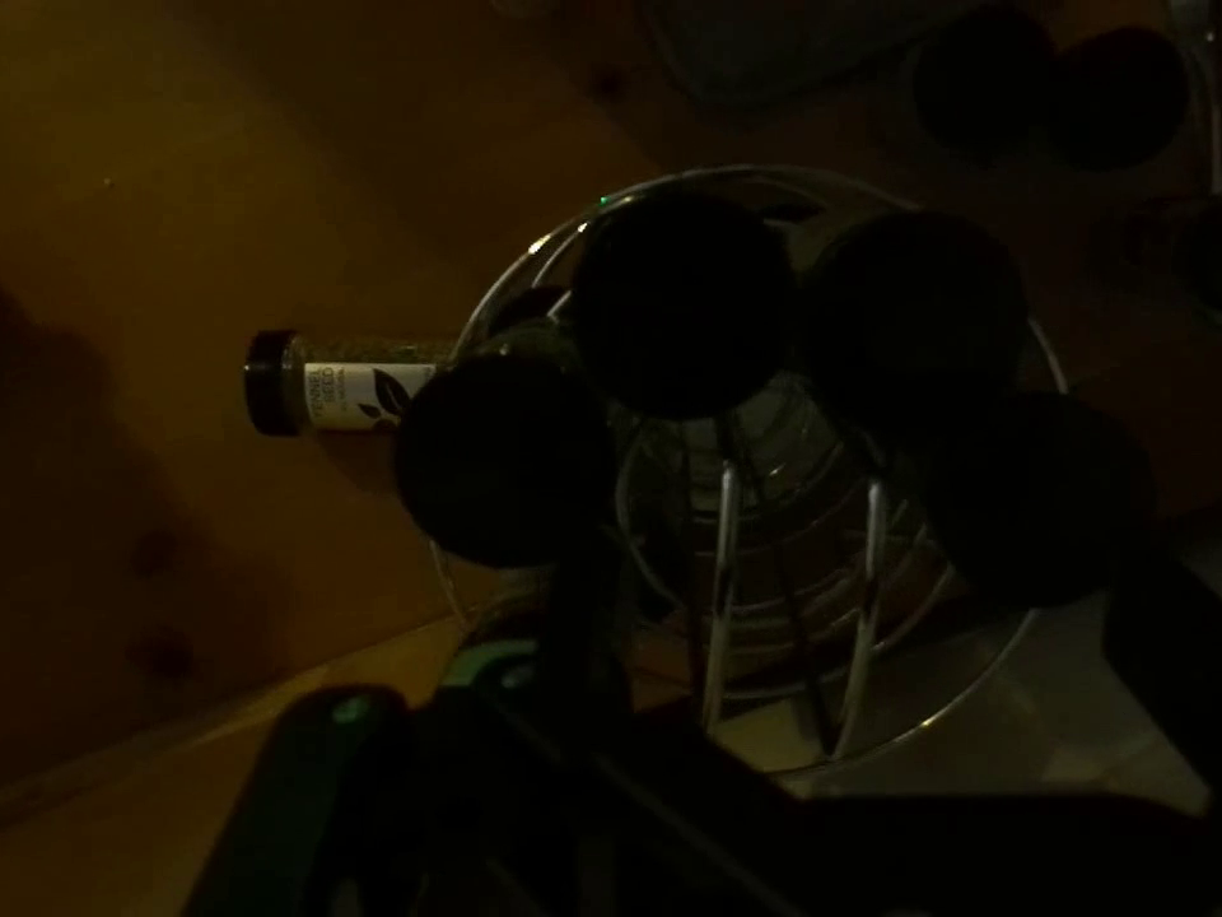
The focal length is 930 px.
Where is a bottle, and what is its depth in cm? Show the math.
Pixel: (329, 383)
Edges: (341, 431), (348, 337)
Size in the image = √((348 − 341)² + (431 − 337)²) = 94 px
Real size ≈ 3.9 cm
Distance = focal length × real size ÷ size in the image = 930 × 3.9 ÷ 94 = 38.6 cm
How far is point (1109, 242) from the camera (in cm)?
41.1
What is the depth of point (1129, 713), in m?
0.382
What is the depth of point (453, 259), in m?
0.405
